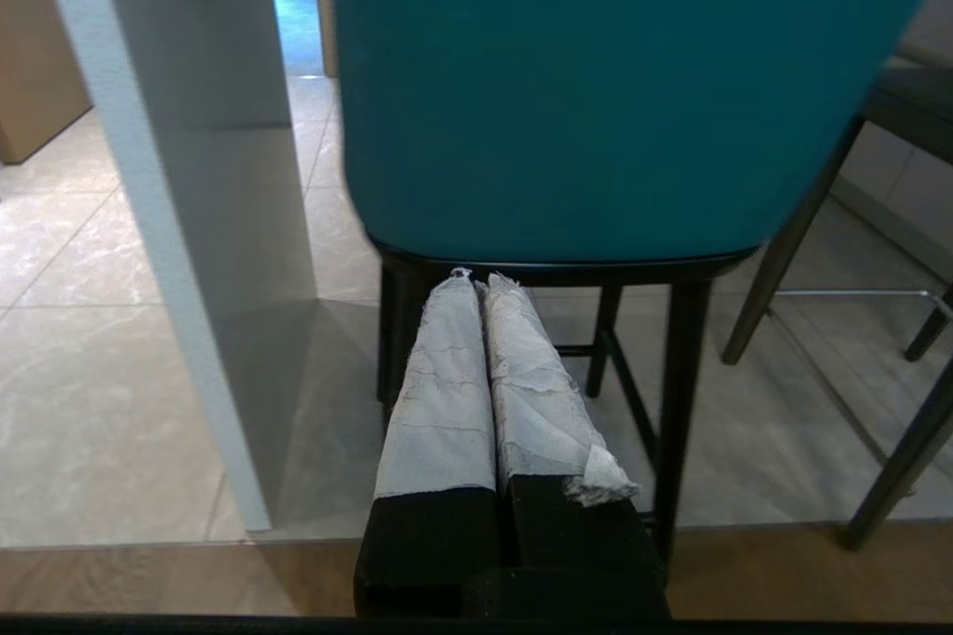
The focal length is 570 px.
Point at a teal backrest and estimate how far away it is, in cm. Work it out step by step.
Position in the image: (576, 129)
Opposite edges: (344, 130), (840, 130)
Span in pixels = 840 - 344 = 496 px
True span ≈ 36.0 cm
Depth = focal length * true span / span in pixels = 570 * 36.0 / 496 = 41.4 cm
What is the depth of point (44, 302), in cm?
136.6
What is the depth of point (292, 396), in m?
1.066
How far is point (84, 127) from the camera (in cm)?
229.2
